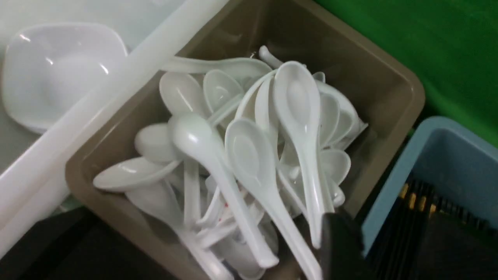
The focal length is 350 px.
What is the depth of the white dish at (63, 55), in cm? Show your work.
Physical size ~ 12.5 cm
Edges: (4, 105), (99, 24)
Apparent size = sqrt((99 - 4)**2 + (105 - 24)**2) = 125 px
Distance from the camera = focal length * physical size / apparent size = 350 * 12.5 / 125 = 35.0 cm
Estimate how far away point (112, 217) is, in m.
0.29
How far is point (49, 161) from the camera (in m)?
0.25
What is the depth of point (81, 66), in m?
0.39
